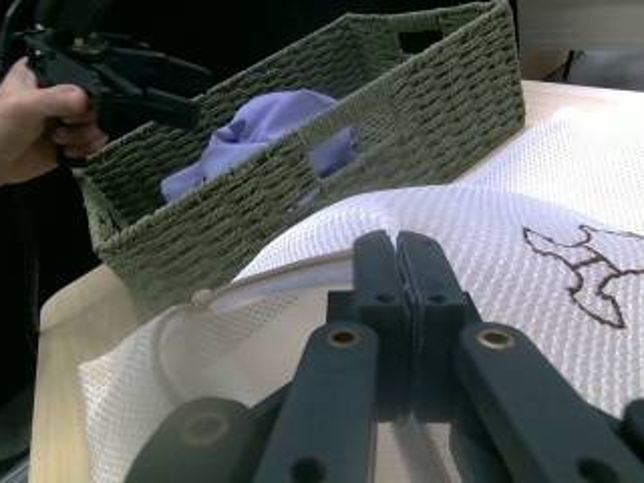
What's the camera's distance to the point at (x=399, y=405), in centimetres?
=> 8.1 cm, roughly.
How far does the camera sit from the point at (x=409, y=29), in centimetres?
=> Maybe 47.6 cm.
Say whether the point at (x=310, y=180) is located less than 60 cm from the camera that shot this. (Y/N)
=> Y
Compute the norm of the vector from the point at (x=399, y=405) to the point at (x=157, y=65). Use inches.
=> Close to 16.3 in.
